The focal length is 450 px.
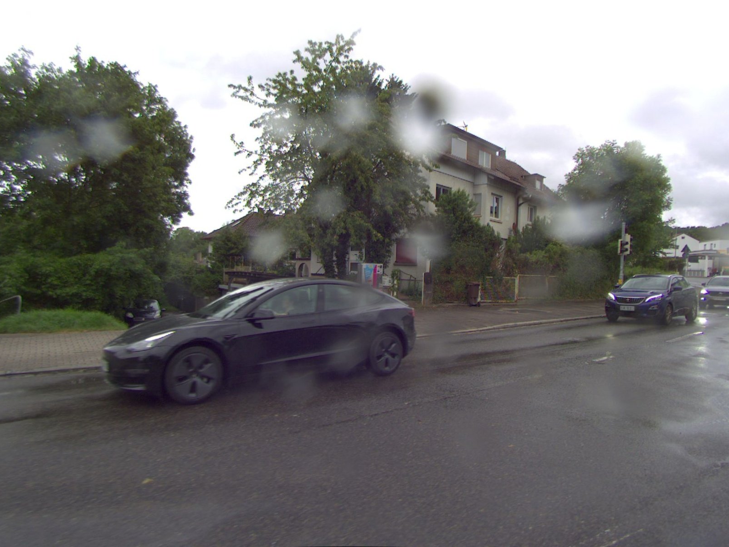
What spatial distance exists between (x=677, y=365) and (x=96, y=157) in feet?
67.4

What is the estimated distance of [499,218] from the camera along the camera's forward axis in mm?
28516

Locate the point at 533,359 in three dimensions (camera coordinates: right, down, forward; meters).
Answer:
(2.95, 1.45, 7.89)

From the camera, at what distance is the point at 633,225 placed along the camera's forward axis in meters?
23.6

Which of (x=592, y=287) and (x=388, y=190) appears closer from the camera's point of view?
(x=388, y=190)

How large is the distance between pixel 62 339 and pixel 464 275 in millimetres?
14315

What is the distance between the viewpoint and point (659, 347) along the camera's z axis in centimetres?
941

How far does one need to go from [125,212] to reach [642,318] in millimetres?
22240

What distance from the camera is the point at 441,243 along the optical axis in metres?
18.4

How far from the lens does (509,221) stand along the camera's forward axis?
29.5 meters

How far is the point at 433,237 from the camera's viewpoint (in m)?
18.7

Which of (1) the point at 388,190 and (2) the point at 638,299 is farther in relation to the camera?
(1) the point at 388,190

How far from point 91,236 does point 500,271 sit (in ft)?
61.2

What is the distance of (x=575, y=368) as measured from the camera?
7408 millimetres

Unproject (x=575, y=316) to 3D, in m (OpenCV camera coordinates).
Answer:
(7.31, 1.42, 15.78)

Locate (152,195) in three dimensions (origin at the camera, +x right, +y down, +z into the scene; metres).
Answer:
(-9.86, -3.48, 20.64)

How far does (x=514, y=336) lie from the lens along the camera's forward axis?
35.3 feet

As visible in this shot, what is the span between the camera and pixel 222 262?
35.0 meters

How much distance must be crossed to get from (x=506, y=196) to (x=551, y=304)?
480 inches

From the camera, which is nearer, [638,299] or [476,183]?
[638,299]

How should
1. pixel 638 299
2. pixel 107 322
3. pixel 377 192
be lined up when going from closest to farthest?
pixel 107 322 < pixel 638 299 < pixel 377 192

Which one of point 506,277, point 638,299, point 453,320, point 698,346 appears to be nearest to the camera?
point 698,346

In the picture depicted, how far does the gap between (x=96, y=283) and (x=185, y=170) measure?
19528 mm
